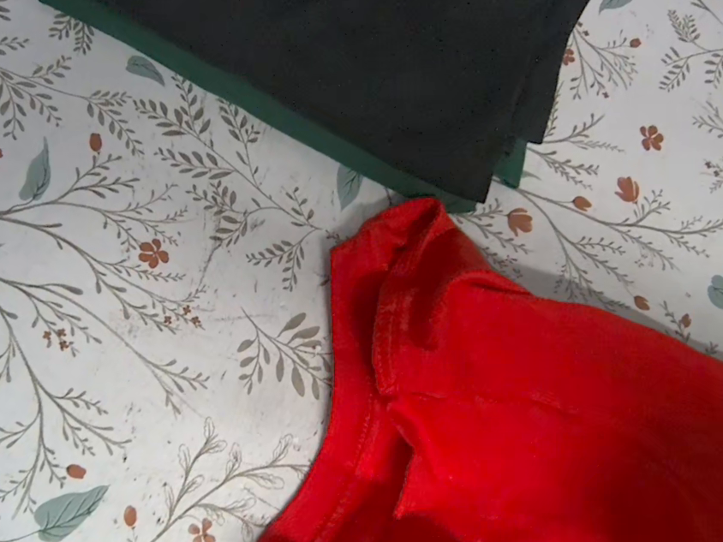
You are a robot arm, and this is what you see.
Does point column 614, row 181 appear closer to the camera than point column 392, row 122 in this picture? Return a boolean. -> False
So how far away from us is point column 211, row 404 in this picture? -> 26.6 cm
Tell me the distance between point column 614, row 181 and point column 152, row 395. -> 28.7 cm
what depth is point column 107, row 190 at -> 28.1 cm
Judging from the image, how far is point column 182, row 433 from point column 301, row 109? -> 16.0 cm
